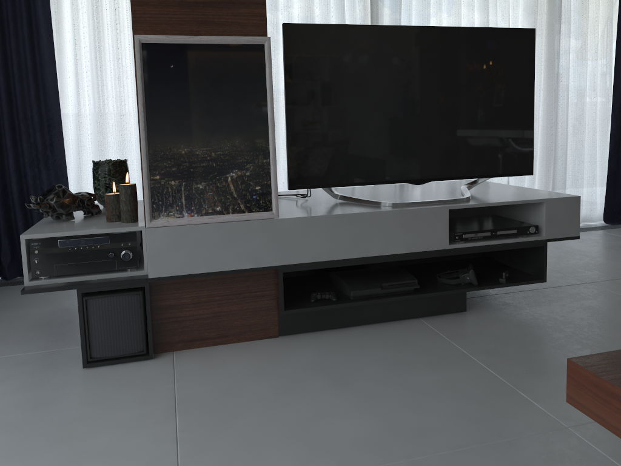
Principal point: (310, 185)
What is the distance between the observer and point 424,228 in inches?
89.4

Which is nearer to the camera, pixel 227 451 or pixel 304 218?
pixel 227 451

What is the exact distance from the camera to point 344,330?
7.39ft

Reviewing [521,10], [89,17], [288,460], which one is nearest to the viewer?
[288,460]

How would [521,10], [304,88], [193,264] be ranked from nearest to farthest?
1. [193,264]
2. [304,88]
3. [521,10]

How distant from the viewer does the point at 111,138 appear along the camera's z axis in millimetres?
3390

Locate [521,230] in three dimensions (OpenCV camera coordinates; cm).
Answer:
(95, 20, 240)

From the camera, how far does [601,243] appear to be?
12.1ft

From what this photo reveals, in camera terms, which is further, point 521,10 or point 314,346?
point 521,10

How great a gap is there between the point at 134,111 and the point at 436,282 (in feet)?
7.11

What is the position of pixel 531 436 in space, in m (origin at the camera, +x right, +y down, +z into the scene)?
(0.60, 0.69, 1.46)

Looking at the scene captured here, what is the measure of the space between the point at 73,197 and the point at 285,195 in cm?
99

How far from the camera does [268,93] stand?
2.07 meters

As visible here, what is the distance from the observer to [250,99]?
206cm

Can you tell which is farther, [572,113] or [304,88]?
[572,113]

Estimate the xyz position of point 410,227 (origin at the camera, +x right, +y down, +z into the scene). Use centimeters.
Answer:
(42, 18, 225)

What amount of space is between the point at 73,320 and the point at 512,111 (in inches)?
90.0

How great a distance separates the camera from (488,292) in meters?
2.71

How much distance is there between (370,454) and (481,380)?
22.4 inches

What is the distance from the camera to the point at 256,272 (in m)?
2.15

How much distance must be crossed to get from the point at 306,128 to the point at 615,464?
5.10ft

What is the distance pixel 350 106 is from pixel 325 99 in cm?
11

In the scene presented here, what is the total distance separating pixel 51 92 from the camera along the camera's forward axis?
3.17 meters
